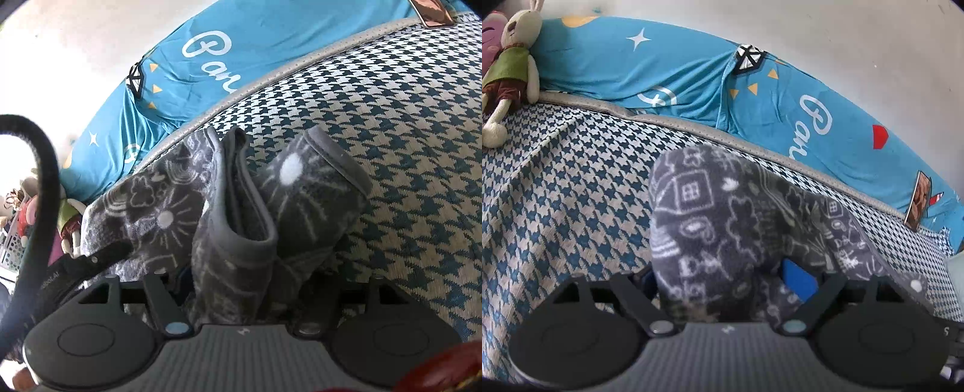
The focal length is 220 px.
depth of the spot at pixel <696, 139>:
35.6 centimetres
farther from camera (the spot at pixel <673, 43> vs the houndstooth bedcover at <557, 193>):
the spot at pixel <673, 43>
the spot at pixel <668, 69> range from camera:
32.7 centimetres
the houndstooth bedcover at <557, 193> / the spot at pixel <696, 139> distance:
23.3 centimetres
